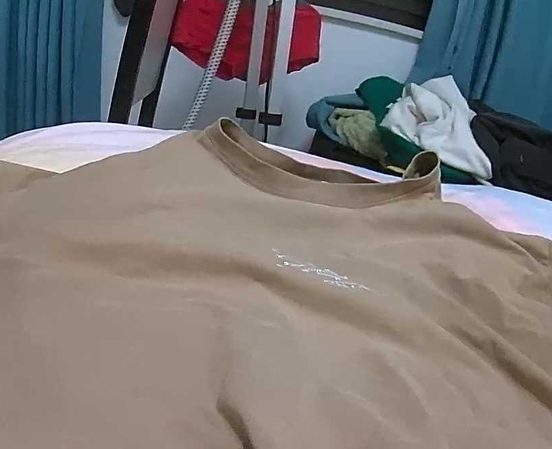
What depth does the camera see pixel (51, 73) at? I need it in feet.
Answer: 5.4 feet
distance from pixel (36, 69) to pixel (175, 11)? I need it in feet.
Answer: 2.5 feet
Is the camera more than 2 feet away from pixel (546, 174)?
Answer: yes
How far from the camera would you say pixel (36, 69) is? I need it in feet.
Answer: 5.3 feet
Guess how far pixel (175, 11) is from the lens. I need it in feet.
Answer: 3.9 feet
what is distance of pixel (364, 130) to the camera
I need it in feet.
Answer: 4.7 feet
I want to know how far pixel (375, 100) is from the camera. I need it in feet.
Answer: 5.0 feet
Find the depth of pixel (165, 272). I need it in feet.
Answer: 1.0 feet
